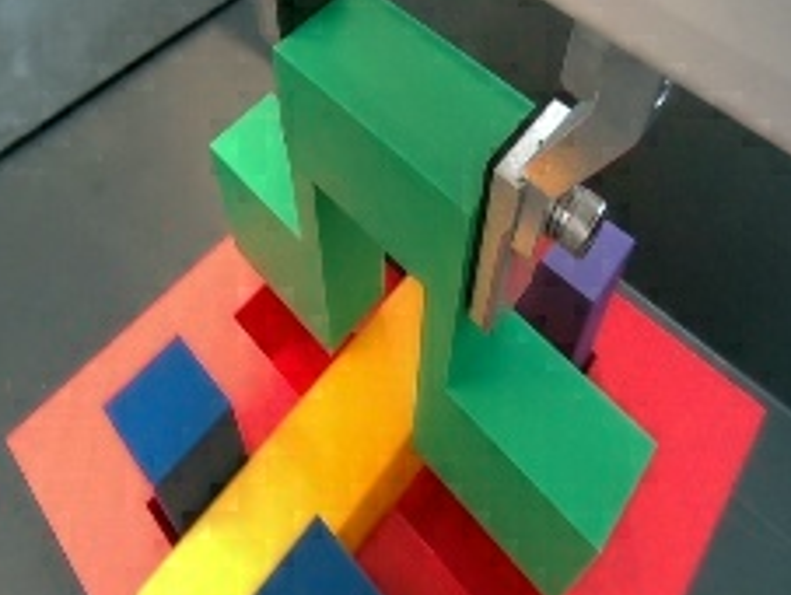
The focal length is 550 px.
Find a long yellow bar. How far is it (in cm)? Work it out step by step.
Pixel: (344, 456)
Edge pixels: (253, 458), (362, 539)
Apparent size = √((362 − 253)² + (539 − 458)²) = 136 px
Physical size ≈ 4.6 cm
Depth = focal length × physical size ÷ apparent size = 550 × 4.6 ÷ 136 = 18.6 cm
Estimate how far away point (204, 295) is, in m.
0.264
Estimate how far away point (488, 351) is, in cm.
16.5
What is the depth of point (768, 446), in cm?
28.1
